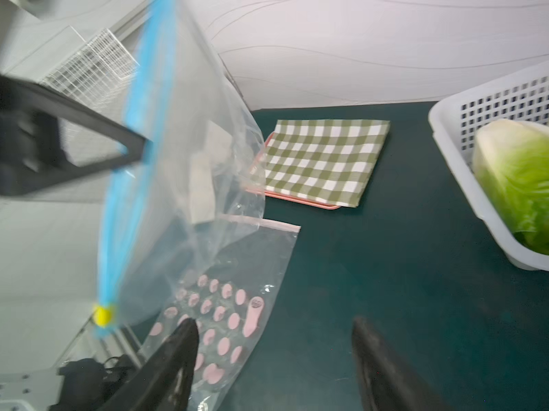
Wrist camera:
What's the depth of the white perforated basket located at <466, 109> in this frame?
35.4 cm
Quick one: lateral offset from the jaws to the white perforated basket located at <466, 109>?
29.7 cm right
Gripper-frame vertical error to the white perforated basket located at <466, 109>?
4.8 cm up
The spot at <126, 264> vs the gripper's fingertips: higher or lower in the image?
higher
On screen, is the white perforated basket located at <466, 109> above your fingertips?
yes
